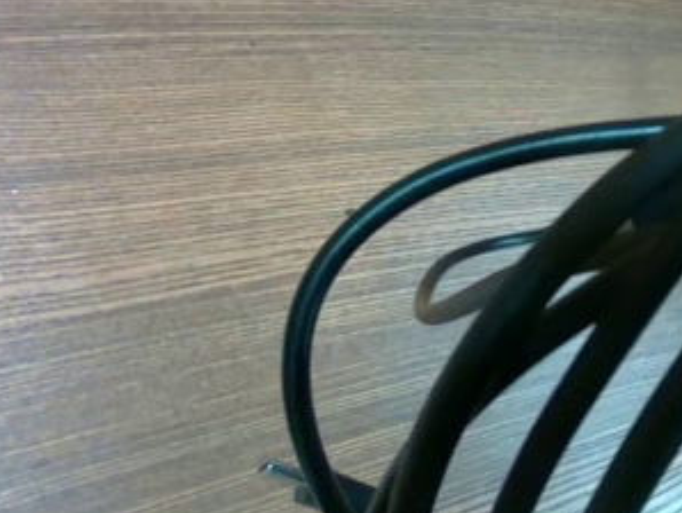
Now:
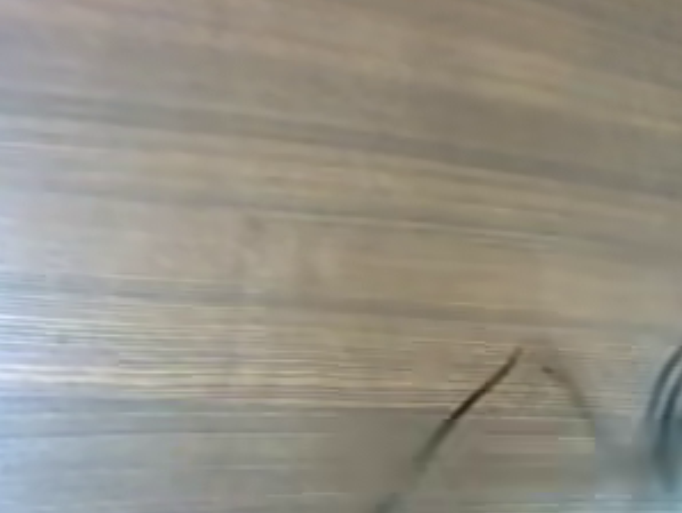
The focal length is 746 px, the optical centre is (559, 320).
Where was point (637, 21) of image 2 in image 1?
out of view
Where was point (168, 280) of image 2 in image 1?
out of view
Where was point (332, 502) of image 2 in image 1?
[89, 443]
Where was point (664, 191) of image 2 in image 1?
out of view
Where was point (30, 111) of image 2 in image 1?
out of view
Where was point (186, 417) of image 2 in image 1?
out of view
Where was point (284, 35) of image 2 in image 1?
out of view
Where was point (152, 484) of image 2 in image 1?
out of view
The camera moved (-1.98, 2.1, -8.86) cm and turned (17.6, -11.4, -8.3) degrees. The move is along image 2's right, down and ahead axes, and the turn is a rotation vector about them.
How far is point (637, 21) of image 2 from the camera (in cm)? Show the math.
Match in image 1: out of view, so can't triangulate
Depth by eye ≈ 55.7 cm
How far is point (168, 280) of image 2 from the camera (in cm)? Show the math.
Match in image 1: out of view, so can't triangulate
Depth by eye ≈ 37.6 cm
